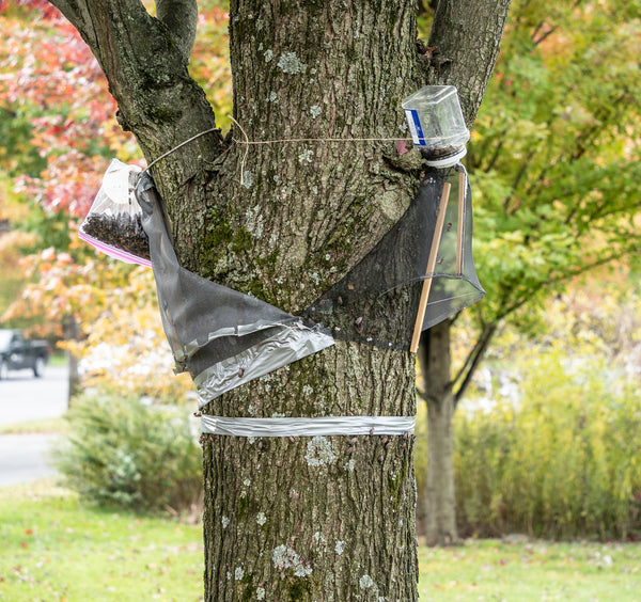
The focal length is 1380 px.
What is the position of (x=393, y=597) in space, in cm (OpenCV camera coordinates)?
(22, 90, 416)

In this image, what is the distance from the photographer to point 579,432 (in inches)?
557

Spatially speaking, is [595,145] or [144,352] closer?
[595,145]

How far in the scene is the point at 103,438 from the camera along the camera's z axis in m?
14.9

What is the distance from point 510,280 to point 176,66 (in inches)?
315

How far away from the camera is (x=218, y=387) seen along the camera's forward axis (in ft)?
14.2

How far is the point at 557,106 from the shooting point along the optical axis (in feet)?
38.0

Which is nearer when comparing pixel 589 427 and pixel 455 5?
pixel 455 5

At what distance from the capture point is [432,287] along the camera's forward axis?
4.68 meters

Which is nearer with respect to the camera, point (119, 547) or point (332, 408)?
point (332, 408)

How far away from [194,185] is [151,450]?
10.6m

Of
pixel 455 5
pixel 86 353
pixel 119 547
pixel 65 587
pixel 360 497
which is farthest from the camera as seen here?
pixel 86 353

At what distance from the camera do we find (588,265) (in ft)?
42.0

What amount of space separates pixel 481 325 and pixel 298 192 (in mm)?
9738

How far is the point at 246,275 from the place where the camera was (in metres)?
4.30

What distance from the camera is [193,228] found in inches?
176

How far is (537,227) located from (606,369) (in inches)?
208

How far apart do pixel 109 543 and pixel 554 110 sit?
216 inches

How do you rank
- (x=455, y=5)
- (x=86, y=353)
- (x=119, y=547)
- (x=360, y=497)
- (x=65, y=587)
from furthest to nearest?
(x=86, y=353)
(x=119, y=547)
(x=65, y=587)
(x=455, y=5)
(x=360, y=497)

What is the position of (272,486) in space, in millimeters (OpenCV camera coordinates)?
(-142, 553, 4102)

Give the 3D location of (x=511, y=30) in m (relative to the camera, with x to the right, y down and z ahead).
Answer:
(1.68, -2.38, 12.10)

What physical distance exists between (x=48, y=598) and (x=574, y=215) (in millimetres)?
6242

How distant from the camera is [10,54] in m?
14.8
